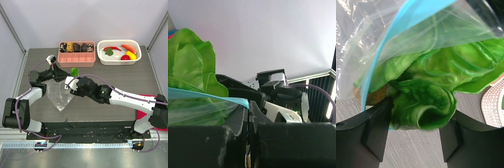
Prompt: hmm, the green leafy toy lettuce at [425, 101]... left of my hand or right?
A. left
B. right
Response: B

